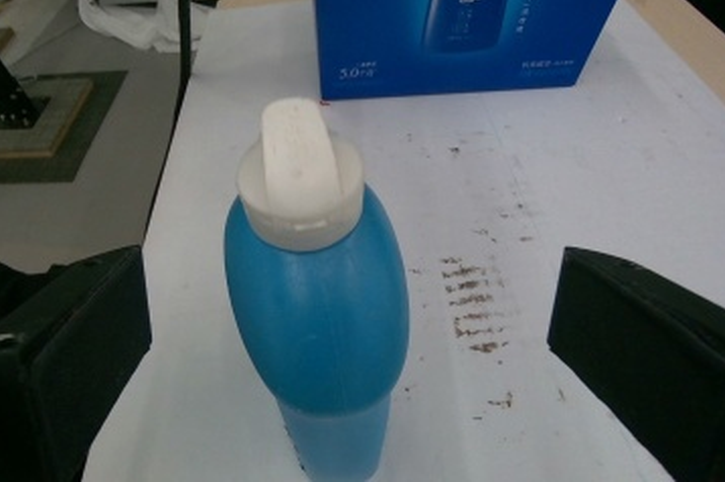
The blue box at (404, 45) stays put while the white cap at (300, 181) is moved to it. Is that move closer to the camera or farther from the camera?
farther

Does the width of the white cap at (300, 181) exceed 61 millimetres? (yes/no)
no

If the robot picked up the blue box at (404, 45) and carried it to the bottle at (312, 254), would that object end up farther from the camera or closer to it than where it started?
closer

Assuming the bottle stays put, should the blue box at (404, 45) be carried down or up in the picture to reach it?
down

